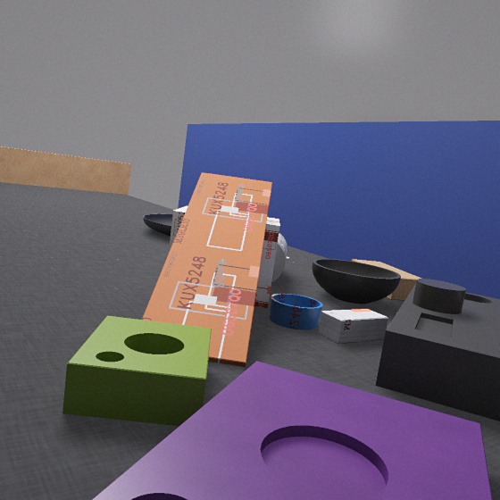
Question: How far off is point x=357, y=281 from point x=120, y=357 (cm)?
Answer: 33 centimeters

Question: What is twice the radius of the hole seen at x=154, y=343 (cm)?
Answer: 3 centimeters

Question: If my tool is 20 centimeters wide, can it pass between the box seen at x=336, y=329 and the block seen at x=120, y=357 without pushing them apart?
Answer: No

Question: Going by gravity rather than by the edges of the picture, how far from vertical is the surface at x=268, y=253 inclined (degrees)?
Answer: 0 degrees

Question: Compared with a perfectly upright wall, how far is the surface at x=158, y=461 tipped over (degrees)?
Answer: 90 degrees

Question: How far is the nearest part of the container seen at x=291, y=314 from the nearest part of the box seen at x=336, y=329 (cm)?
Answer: 1 centimeter

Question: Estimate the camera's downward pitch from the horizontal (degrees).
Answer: 9 degrees

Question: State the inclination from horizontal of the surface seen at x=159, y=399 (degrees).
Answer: 90 degrees

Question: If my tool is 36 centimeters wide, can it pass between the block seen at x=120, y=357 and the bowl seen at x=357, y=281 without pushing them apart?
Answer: No

